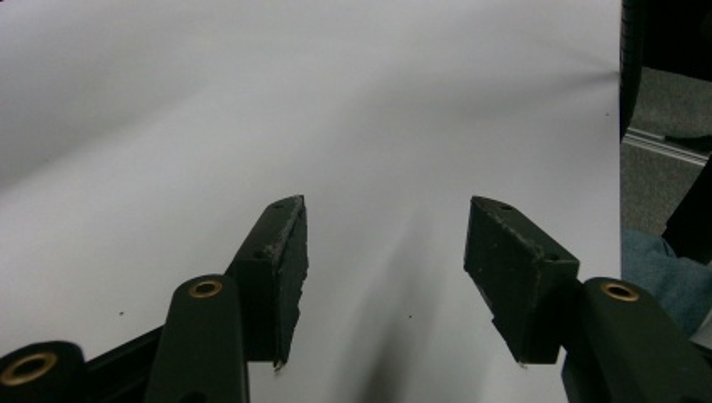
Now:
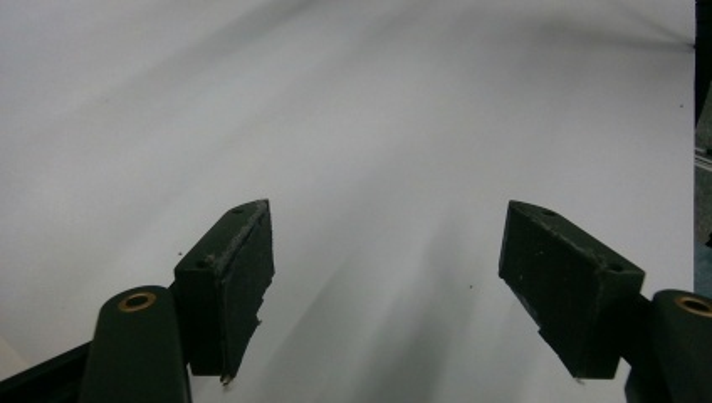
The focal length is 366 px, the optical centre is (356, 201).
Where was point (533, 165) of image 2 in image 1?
[470, 187]
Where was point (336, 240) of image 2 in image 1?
hidden
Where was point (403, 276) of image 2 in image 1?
[346, 312]
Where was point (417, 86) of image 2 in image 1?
[358, 117]
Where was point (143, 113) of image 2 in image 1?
[86, 170]
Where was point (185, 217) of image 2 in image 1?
[129, 274]
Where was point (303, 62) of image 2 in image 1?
[245, 104]
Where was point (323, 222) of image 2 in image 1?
hidden
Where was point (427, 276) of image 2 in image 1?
[369, 309]
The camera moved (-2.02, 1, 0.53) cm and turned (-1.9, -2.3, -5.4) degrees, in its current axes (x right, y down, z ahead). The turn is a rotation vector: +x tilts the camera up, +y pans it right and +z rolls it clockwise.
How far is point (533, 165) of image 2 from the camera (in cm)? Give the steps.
In image 1: (470, 187)
Lens distortion: small
Without the rotation = (470, 187) rotated by (1.9, 2.3, 5.4) degrees = (488, 186)
Disparity in x = 488 - 533 = -45 px
Pixels from centre = 488 - 356 = 132 px
Depth = (focal length * move right - pixels from centre * move ahead) / disparity = (366 * (-2.02) - 132 * 0.53) / (-45) = (-739.32 - 69.96) / (-45) = -809.28 / (-45) = 18.0 cm
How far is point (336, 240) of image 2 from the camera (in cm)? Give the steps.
In image 1: hidden, so can't triangulate
Depth ~ 14.6 cm
